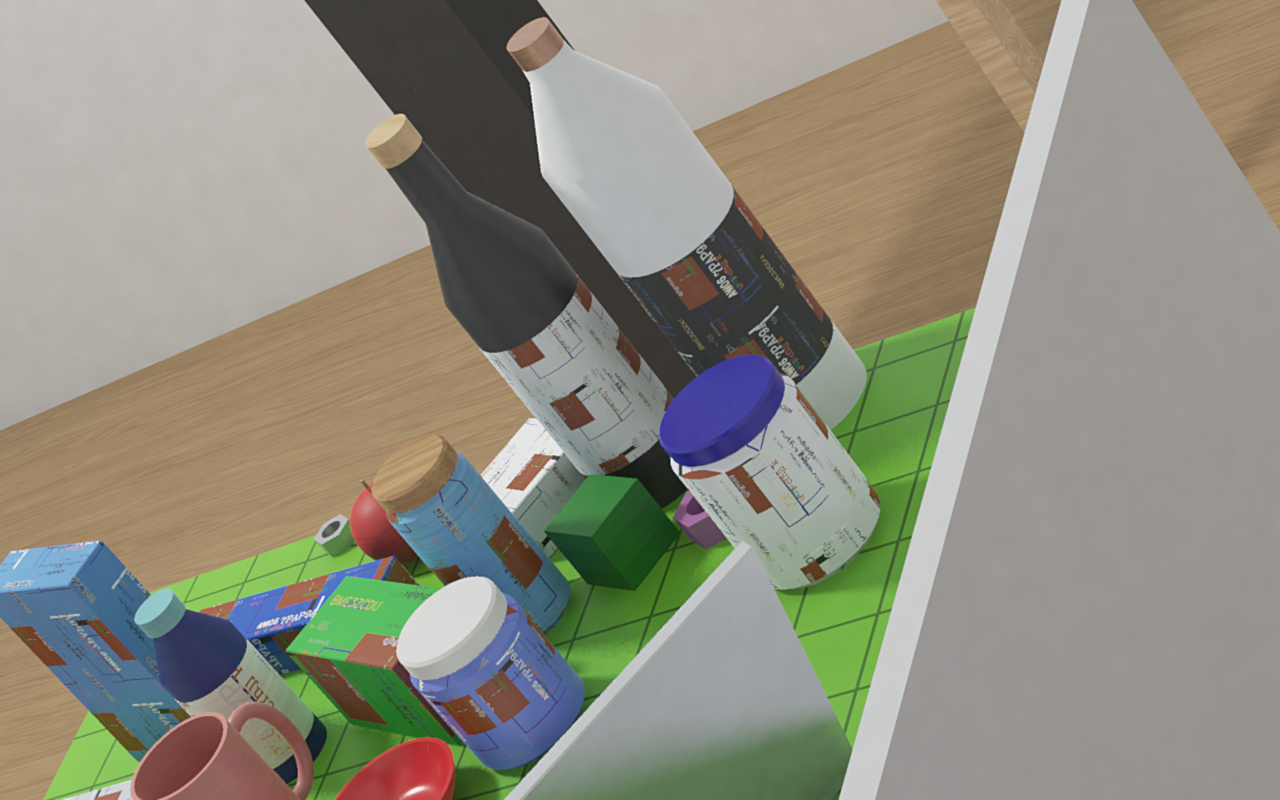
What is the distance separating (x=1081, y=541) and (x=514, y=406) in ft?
9.25

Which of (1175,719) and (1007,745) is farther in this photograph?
(1175,719)

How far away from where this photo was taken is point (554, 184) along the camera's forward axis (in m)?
1.96

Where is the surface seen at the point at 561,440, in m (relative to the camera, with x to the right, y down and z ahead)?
(-0.049, 0.025, 2.075)

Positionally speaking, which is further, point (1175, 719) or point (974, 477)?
point (1175, 719)

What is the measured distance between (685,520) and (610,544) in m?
0.05

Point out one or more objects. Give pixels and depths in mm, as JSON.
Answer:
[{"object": "nut", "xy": [335, 536], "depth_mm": 2294}, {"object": "box", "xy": [91, 636], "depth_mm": 2139}]

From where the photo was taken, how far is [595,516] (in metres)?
2.03

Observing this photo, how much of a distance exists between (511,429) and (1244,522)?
2629 mm

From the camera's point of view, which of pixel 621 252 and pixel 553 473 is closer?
pixel 621 252

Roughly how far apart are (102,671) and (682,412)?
0.49 m

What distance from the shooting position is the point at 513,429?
14.375 feet

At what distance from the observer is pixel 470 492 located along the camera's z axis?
6.600 feet

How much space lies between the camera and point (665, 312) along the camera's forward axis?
2002 millimetres

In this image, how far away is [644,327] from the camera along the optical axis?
3642 mm

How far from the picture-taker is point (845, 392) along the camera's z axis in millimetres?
2042

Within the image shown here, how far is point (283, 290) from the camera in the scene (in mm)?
5108

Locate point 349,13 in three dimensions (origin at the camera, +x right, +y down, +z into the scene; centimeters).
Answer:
(-30.4, -40.4, 345.1)
